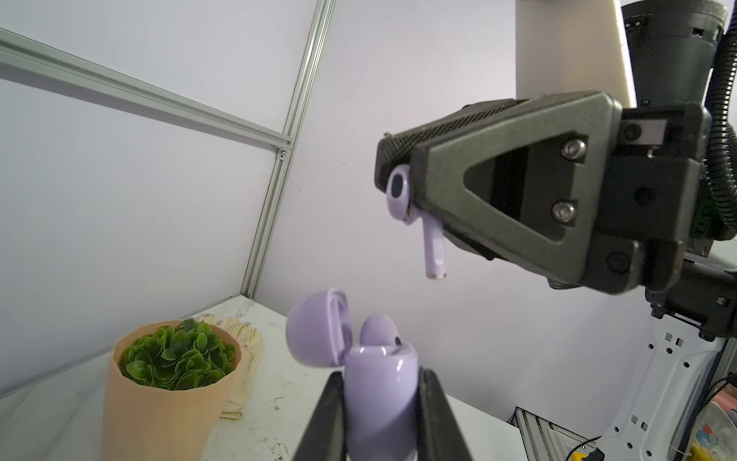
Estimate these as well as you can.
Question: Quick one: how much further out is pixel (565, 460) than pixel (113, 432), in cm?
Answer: 27.6 centimetres.

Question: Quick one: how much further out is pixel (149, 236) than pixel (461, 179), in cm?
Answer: 47.7 centimetres.

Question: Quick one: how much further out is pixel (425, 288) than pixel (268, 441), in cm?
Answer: 30.6 centimetres.

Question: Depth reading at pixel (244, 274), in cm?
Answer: Around 88.5 centimetres.

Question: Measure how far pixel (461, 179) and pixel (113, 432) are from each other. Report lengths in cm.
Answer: Straight line: 45.3 centimetres.

